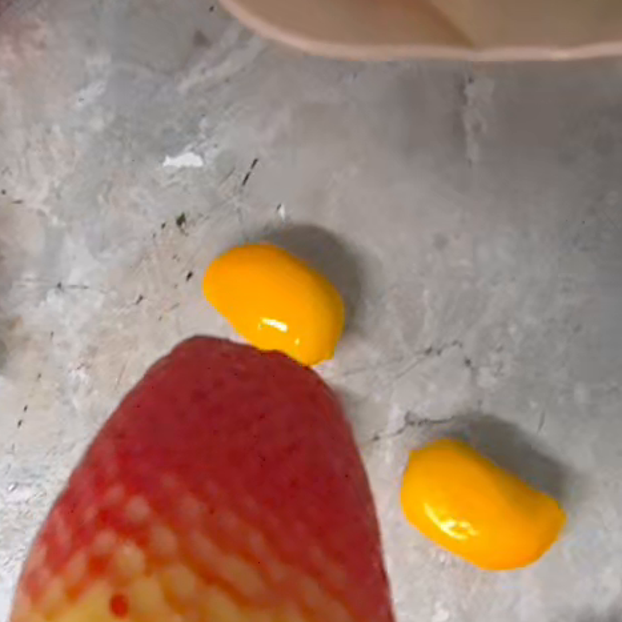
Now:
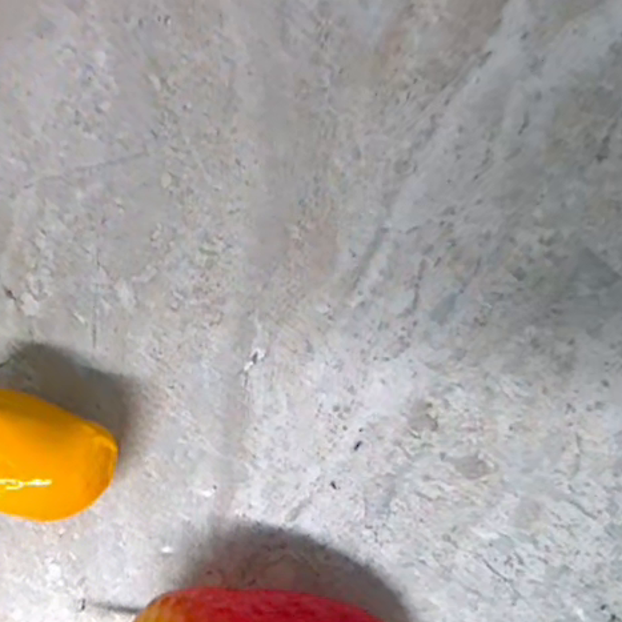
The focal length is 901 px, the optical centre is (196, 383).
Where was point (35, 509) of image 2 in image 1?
[477, 555]
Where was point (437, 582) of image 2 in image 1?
out of view
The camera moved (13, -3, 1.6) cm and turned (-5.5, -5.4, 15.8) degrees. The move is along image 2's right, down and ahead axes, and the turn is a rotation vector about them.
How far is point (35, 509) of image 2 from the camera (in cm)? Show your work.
Same point in image 1: (477, 555)
Lens distortion: small, but non-square pixels can throw off triangulation
Estimated depth ≈ 19.5 cm
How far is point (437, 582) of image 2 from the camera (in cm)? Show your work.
Same point in image 1: out of view, so can't triangulate
Estimated depth ≈ 18.8 cm
